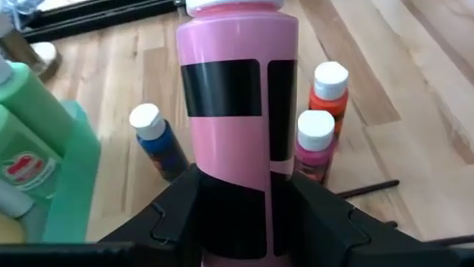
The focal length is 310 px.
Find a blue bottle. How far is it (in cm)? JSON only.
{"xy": [158, 141], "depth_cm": 28.5}
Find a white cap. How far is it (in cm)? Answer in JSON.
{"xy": [147, 122], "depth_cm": 26.8}
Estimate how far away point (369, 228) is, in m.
0.064
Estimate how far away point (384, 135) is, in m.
0.326
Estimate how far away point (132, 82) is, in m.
0.452
